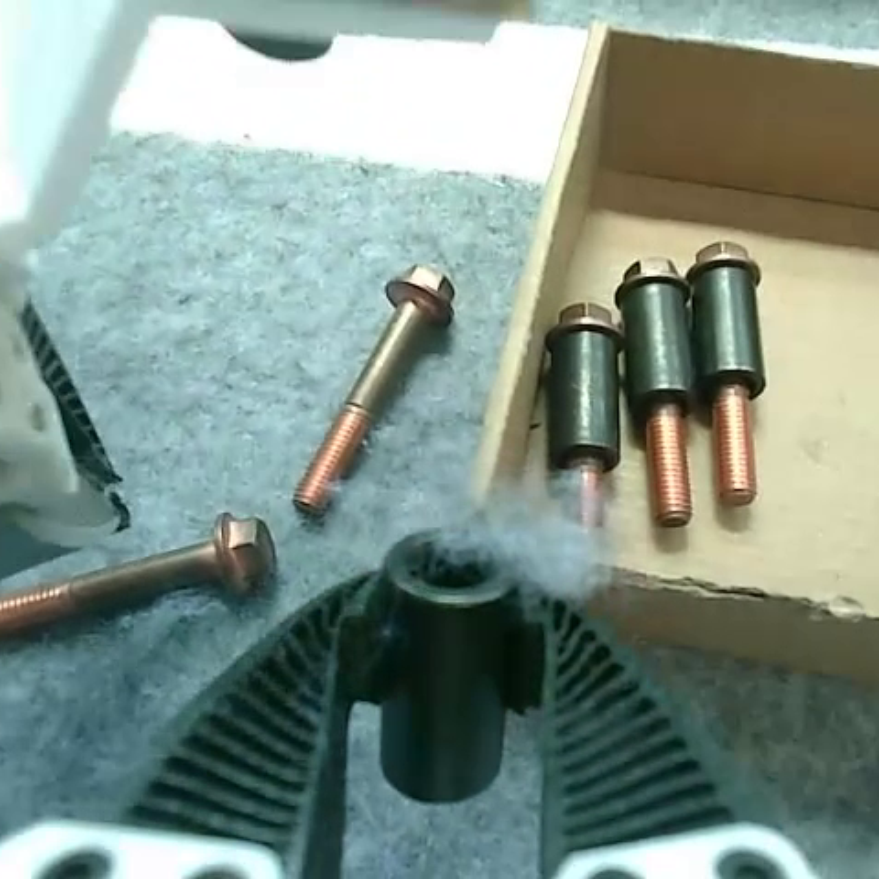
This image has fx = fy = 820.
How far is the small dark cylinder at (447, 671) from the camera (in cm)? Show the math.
Actual span ≈ 3.7 cm
Edges: (446, 801), (449, 557)
Span in the image = √((449 - 446)² + (801 - 557)²) = 244 px
Distance = focal length × actual span / span in the image = 820 × 3.7 / 244 = 12.4 cm
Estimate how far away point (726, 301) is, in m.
0.219
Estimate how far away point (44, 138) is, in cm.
8.3
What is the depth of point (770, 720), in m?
0.185
